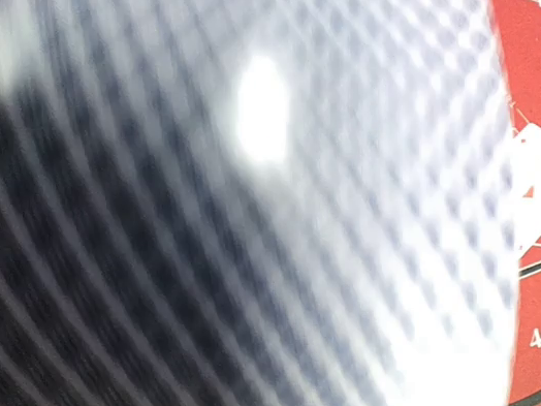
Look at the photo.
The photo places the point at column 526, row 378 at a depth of 15.9 centimeters.
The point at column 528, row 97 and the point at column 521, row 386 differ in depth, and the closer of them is the point at column 521, row 386.
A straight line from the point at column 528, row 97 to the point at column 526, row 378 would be 19.0 centimeters long.
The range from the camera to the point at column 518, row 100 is 18.8 centimeters.
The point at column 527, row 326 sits 16.6 centimeters from the camera.
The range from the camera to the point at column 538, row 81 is 18.6 centimeters.
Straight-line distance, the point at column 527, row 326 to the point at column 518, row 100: 15.1 centimeters.
